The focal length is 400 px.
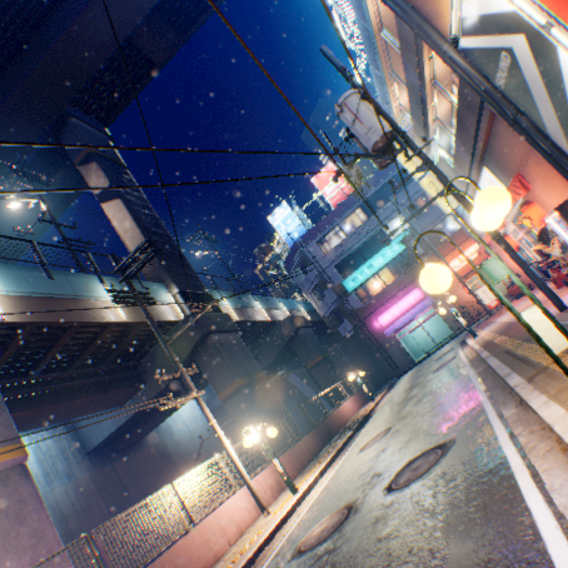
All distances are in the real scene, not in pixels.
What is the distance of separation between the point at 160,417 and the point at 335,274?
2056cm

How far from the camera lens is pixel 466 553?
11.0 feet

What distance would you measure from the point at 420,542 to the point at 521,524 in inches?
51.4

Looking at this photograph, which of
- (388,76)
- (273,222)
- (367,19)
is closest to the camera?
(367,19)

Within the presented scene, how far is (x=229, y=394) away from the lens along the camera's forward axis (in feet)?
66.5

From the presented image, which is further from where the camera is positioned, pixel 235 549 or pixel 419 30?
pixel 419 30

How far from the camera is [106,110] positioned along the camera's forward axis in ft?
94.0

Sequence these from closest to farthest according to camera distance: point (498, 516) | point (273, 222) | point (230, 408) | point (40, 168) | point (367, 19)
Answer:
point (498, 516) → point (367, 19) → point (230, 408) → point (40, 168) → point (273, 222)

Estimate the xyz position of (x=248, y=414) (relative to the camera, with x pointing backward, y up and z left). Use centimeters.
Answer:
(-1988, -650, 170)

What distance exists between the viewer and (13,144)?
14.1ft

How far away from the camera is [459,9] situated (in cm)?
876

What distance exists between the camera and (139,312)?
19.0 meters

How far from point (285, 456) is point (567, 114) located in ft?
46.2

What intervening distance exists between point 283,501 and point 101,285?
11.8 metres

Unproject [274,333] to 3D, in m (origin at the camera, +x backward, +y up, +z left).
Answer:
(-33.82, -4.21, 0.68)

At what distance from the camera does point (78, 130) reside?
25771 millimetres

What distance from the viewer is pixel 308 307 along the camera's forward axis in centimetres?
4362

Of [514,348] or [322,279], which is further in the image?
[322,279]

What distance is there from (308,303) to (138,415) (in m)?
25.3

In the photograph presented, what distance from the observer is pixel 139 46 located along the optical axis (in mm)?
25879

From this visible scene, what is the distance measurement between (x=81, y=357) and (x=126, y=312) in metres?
2.60

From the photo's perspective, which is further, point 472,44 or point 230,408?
point 230,408

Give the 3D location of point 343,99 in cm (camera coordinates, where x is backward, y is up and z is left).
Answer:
(-1073, 493, -163)
